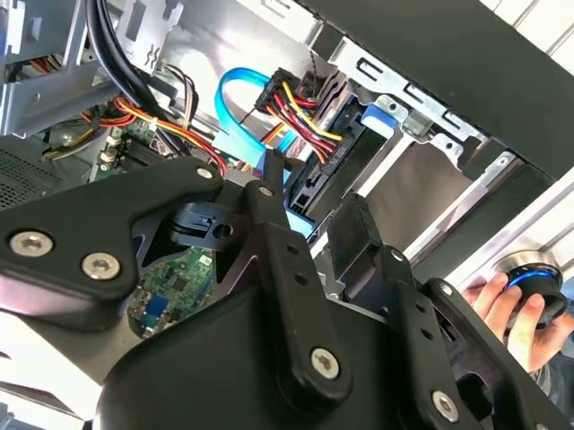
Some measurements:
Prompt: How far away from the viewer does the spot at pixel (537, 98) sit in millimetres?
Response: 148 mm.

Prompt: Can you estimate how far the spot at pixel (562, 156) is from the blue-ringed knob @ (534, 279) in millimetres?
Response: approx 269 mm

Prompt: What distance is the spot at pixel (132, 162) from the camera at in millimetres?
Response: I'd say 353 mm.

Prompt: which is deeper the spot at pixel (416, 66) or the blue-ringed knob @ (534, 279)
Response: The blue-ringed knob @ (534, 279) sits farther back.

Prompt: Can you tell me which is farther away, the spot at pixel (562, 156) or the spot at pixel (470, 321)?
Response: The spot at pixel (562, 156) is deeper.

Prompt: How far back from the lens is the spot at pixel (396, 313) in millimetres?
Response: Estimated at 94 mm.

